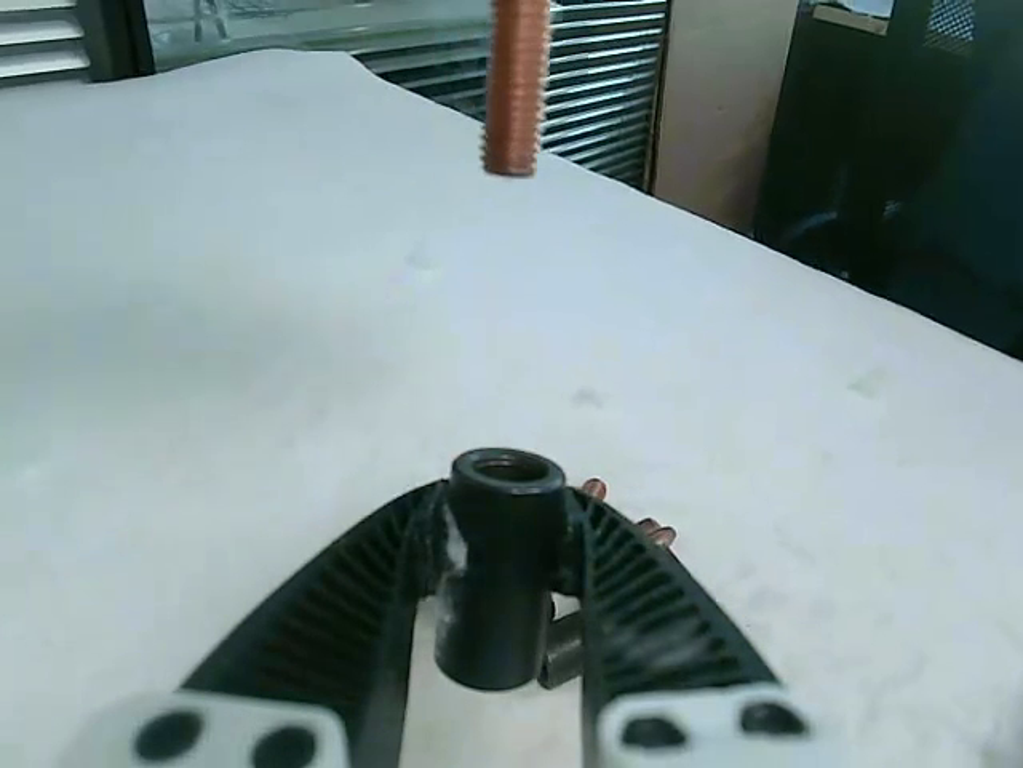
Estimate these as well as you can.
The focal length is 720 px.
the black sleeve depth: 5 inches
